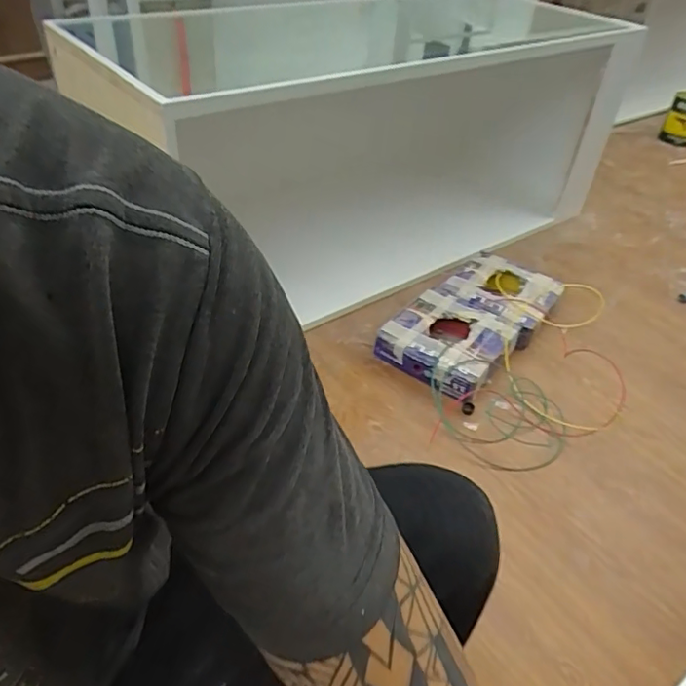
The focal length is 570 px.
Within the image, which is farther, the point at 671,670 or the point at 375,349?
the point at 375,349

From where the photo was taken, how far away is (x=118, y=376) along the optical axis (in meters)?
0.188

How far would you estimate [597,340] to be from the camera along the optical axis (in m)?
1.447

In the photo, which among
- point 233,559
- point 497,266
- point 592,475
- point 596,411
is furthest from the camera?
point 497,266

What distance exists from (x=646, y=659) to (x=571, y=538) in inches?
8.54

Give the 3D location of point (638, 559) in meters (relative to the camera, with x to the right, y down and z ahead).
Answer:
(0.526, 0.386, 1.014)

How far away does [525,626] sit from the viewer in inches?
35.87

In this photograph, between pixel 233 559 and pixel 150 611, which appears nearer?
pixel 233 559

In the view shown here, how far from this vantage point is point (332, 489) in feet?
0.836

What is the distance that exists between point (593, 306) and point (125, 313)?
4.926 ft

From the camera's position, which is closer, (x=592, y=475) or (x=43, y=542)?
(x=43, y=542)

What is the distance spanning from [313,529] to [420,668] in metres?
0.094

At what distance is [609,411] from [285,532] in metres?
1.200

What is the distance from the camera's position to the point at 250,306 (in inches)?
8.65

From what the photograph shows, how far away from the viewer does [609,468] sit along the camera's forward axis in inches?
45.60

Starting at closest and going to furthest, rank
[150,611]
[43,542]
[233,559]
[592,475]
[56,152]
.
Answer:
[56,152]
[43,542]
[233,559]
[150,611]
[592,475]

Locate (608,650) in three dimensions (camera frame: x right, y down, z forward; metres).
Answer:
(0.417, 0.483, 0.895)

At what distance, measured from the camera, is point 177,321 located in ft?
0.650

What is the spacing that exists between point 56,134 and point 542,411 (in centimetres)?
121.5

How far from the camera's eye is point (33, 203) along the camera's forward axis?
0.178m

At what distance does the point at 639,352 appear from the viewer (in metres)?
1.444

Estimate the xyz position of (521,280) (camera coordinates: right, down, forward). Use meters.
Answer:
(0.478, -0.168, 1.524)

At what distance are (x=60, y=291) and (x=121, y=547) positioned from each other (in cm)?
11.3
